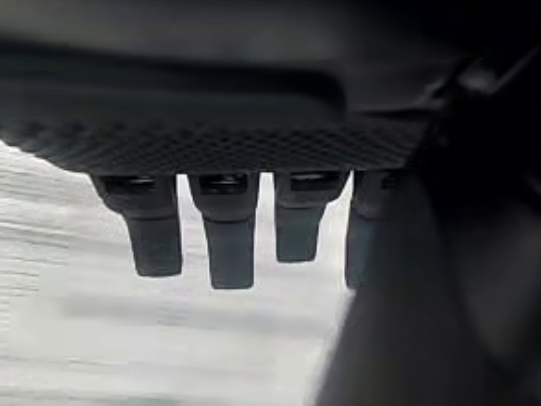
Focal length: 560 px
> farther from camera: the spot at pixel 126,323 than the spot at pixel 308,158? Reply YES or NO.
YES
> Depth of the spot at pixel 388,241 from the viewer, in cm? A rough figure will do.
7
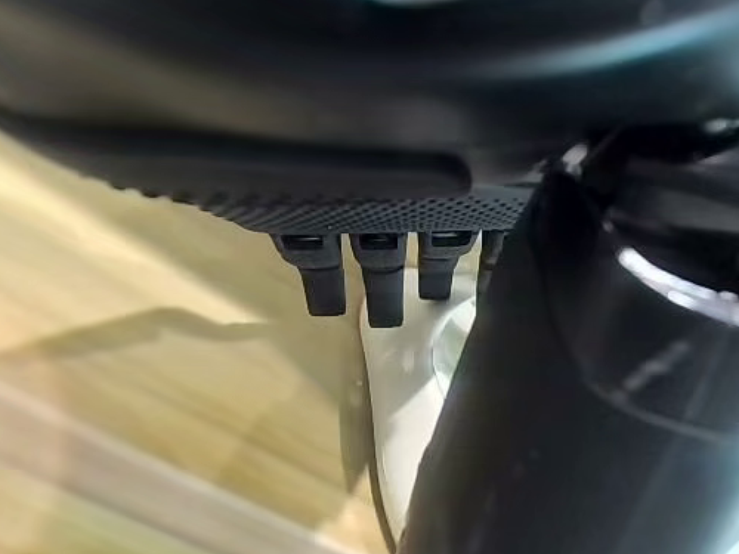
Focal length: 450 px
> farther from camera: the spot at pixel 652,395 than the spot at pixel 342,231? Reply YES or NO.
NO
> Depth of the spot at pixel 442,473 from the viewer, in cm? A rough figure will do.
8
